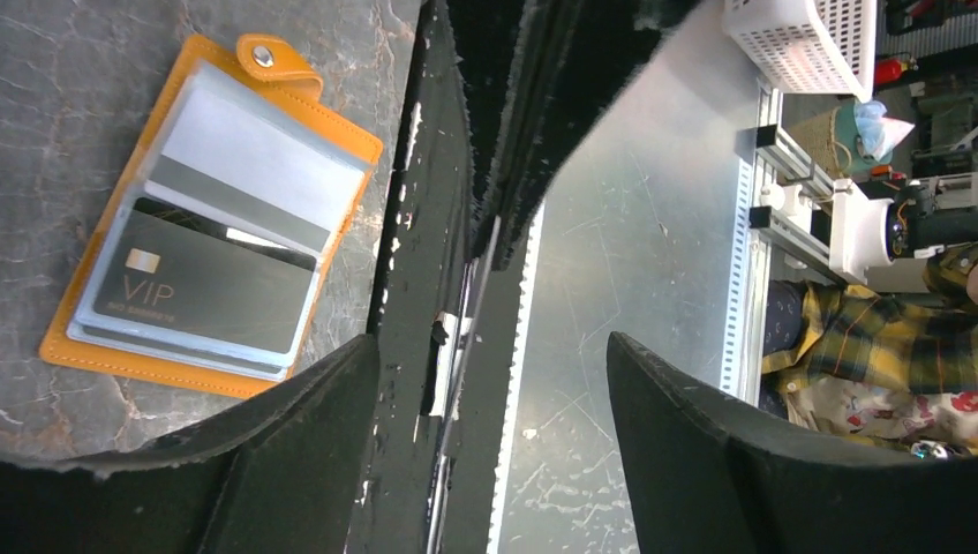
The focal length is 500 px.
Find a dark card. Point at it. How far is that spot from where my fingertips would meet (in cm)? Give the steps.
Where the fingertips would meet: at (490, 341), depth ≈ 14.9 cm
Dark card: at (202, 279), depth ≈ 23.6 cm
Ahead = object depth - fingertip depth = 23.6 - 14.9 = 8.7 cm
Right of the fingertips ≈ -13.8 cm
Down from the fingertips ≈ -1.8 cm
Straight-line distance = sqrt(ahead^2 + right^2 + down^2) = sqrt(8.7^2 + (-13.8)^2 + (-1.8)^2) = 16.4 cm
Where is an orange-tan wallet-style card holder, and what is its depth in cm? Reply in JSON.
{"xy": [266, 66], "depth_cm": 23.3}
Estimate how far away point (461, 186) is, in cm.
35.1
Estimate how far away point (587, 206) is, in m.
0.438
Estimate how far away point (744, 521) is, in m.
0.064
